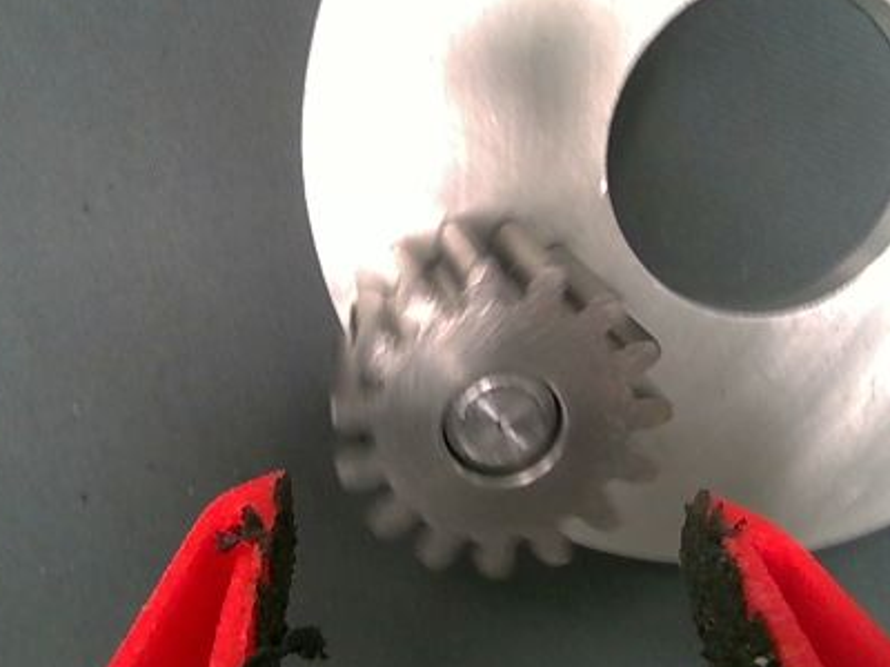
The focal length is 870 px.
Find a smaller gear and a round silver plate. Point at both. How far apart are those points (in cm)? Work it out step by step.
Smaller gear: pixel (501, 425), depth ≈ 10.4 cm
Round silver plate: pixel (417, 103), depth ≈ 12.7 cm
Difference in the image plane ≈ 4.5 cm
Depth difference = 12.7 - 10.4 = 2.3 cm
Straight-line distance = sqrt(difference in the image plane^2 + depth difference^2) = sqrt(4.5^2 + 2.3^2) = 5.1 cm
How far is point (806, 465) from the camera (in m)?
0.15
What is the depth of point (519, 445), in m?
0.10
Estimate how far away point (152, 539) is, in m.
0.15
